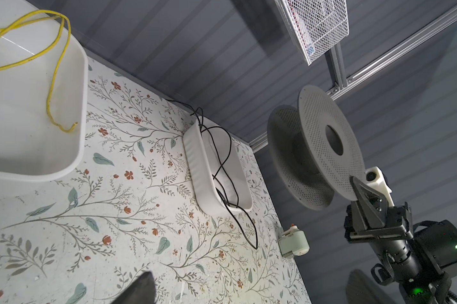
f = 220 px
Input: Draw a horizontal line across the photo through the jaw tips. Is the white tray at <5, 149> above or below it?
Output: Above.
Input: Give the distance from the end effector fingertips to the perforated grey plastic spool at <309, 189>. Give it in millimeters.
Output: 295 millimeters.
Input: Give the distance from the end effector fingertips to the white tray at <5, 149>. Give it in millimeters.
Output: 321 millimeters.
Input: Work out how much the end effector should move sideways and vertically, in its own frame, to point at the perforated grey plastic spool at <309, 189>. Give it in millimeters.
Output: Right 104 millimeters, then down 121 millimeters.
